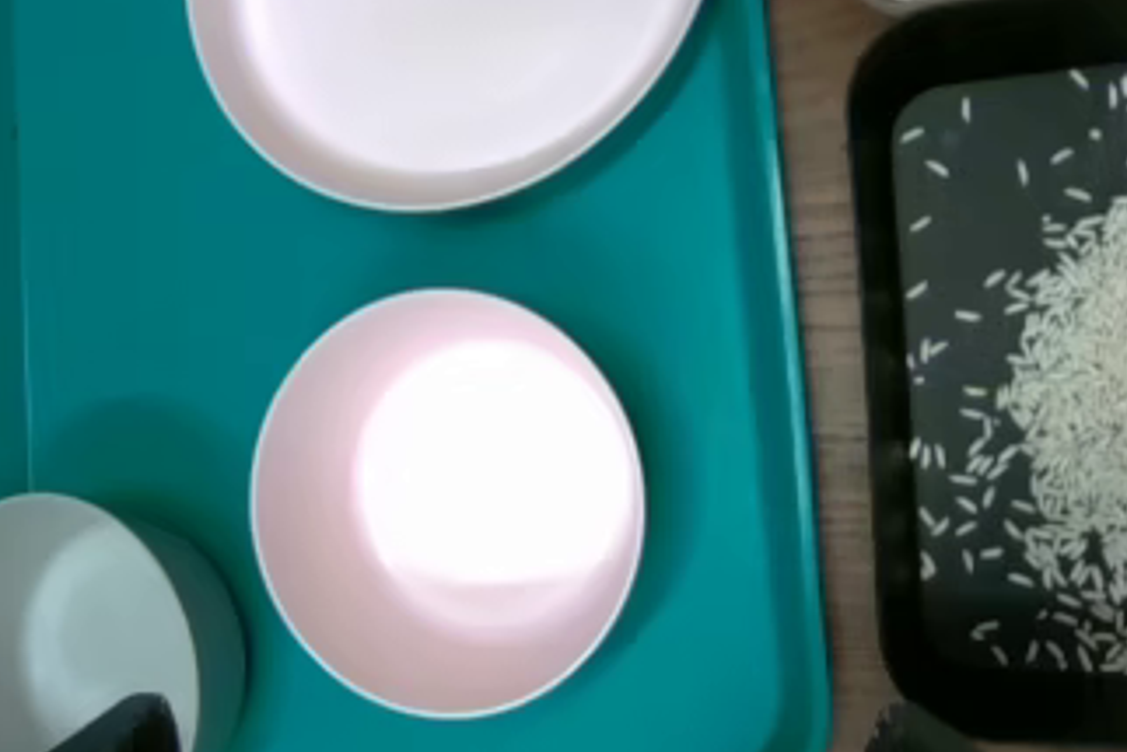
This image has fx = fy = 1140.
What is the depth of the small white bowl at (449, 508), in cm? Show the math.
Actual size ≈ 12.3 cm
Edges: (449, 292), (449, 715)
Size in the image = 715 − 292 = 423 px
Depth = focal length × actual size ÷ size in the image = 1140 × 12.3 ÷ 423 = 33.1 cm
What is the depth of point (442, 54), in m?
0.38
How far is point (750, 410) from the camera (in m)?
0.34
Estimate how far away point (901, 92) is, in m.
0.33
